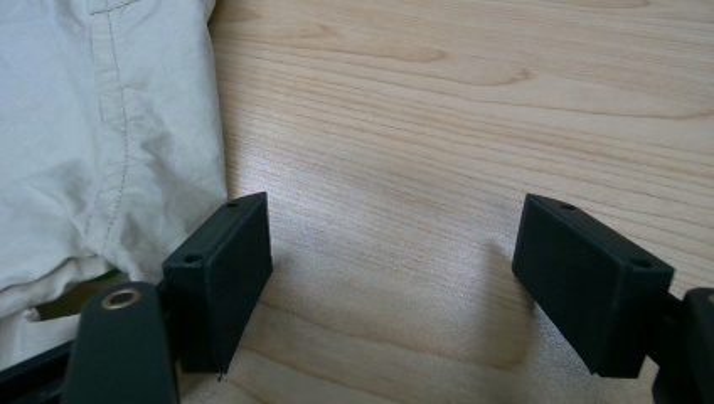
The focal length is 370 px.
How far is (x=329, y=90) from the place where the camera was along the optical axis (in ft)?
0.431

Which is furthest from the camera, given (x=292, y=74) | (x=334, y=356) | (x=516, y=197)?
(x=292, y=74)

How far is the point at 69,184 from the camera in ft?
0.284

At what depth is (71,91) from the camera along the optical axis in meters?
0.098

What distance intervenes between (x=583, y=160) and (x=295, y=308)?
0.333 feet

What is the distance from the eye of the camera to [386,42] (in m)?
0.143

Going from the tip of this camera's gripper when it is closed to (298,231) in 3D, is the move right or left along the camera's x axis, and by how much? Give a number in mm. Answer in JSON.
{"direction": "left", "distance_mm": 26}

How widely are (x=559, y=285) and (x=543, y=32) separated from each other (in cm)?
11.8

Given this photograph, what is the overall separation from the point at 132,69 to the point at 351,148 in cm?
6.6

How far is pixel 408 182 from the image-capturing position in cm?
11.5

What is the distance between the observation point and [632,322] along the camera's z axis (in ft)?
0.201

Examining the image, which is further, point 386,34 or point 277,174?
point 386,34

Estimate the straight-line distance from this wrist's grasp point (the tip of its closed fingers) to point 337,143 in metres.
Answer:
0.033

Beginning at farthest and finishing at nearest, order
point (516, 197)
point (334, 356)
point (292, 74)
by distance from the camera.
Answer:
1. point (292, 74)
2. point (516, 197)
3. point (334, 356)

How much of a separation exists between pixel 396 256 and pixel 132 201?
0.221ft

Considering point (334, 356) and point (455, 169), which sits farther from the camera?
point (455, 169)

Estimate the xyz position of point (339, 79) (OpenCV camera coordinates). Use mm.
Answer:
(-6, -45, 133)

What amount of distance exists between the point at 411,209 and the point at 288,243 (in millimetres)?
38

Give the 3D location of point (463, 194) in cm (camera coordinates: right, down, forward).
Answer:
(3.3, -0.3, 11.3)

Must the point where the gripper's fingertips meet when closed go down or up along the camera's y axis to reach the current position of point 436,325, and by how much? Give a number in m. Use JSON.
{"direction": "down", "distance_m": 0.024}

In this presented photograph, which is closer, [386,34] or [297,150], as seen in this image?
[297,150]

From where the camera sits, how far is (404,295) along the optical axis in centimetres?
9.9

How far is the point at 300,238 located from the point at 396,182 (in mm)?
34

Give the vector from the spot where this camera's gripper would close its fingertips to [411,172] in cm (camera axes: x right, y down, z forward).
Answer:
(0.9, -1.8, 0.4)

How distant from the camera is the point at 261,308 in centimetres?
9.7

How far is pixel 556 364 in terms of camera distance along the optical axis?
0.090m

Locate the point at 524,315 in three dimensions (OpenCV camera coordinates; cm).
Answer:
(4.4, 3.0, 9.6)
